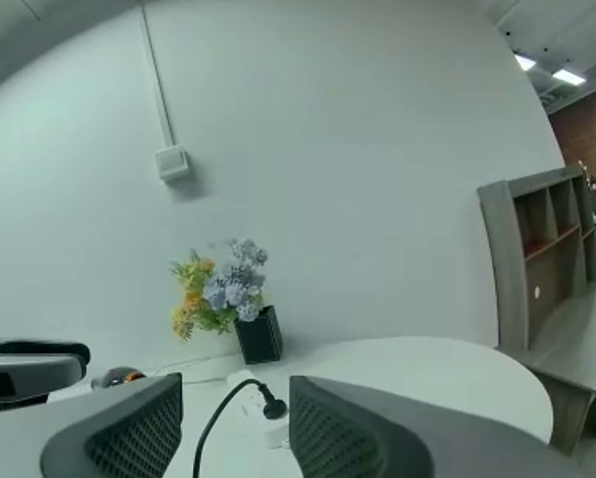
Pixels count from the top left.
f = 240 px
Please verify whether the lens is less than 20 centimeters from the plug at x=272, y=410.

no

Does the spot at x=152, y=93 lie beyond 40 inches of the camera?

no

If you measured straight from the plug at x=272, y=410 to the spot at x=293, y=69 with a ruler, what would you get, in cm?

Estimated: 98 centimeters.

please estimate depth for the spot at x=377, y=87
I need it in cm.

It's about 86 centimeters away.

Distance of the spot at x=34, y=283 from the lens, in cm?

Close to 50 centimeters.

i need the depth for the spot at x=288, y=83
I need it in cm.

78 centimeters, roughly.

